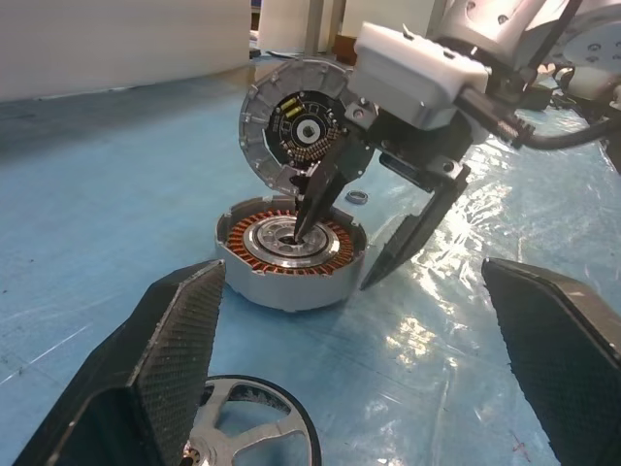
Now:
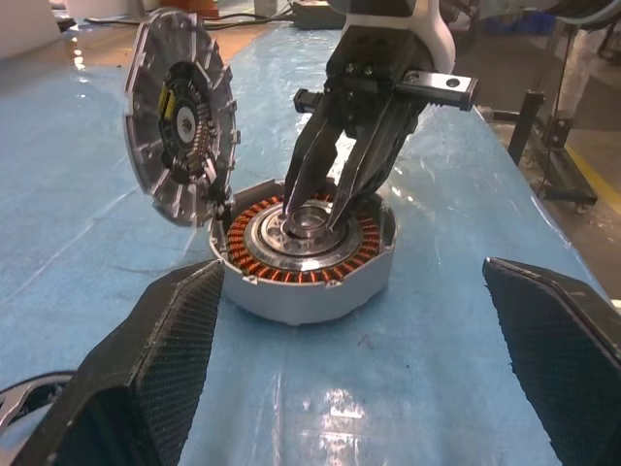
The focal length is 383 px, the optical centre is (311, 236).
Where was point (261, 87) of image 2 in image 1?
hidden
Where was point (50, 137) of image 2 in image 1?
[234, 150]
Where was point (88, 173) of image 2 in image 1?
[263, 192]
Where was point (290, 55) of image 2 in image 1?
hidden
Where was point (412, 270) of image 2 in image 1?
hidden
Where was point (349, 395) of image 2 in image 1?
out of view
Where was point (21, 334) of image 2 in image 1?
hidden
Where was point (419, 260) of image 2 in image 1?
hidden
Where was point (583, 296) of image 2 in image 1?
on the gripper
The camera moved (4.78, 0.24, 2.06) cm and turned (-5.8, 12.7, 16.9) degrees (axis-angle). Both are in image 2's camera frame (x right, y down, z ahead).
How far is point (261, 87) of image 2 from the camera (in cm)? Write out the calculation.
Same point in image 1: hidden, so can't triangulate
Depth ≈ 49.2 cm
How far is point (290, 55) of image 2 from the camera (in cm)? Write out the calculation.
Same point in image 1: hidden, so can't triangulate
Depth ≈ 63.2 cm
